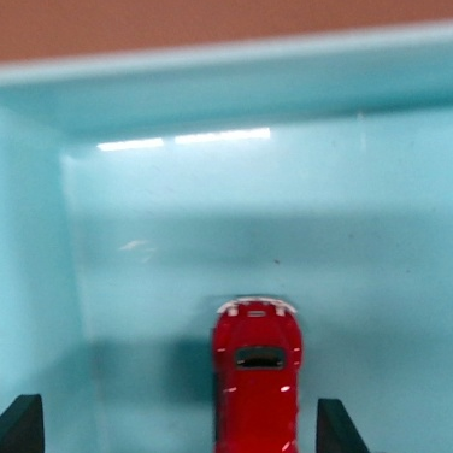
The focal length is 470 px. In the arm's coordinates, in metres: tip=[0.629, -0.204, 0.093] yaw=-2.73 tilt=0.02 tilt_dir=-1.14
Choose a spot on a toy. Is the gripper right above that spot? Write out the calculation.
Toy: at (257, 421)
Where the gripper would land: (193, 335)
Offset right in the image ≈ 0.029 m
Offset up in the image ≈ -0.026 m
Image right, in the arm's axes = (cos(yaw), sin(yaw)) = (cos(-2.73), sin(-2.73)) = (-0.916, -0.400)
Image up, in the arm's axes = (-sin(yaw), cos(yaw)) = (0.400, -0.916)
Move = offset right × image right + offset up × image up = 0.029 × (-0.916, -0.400) + (-0.026) × (0.400, -0.916) = (-0.037, 0.012) m
Goal = tip + move = (0.629, -0.204) + (-0.037, 0.012) = (0.592, -0.192) m
Length of the move = √((-0.037)² + 0.012²) = 0.039 m
Lined up (within 0.02 m)? 0.039 ≥ 0.02, so no
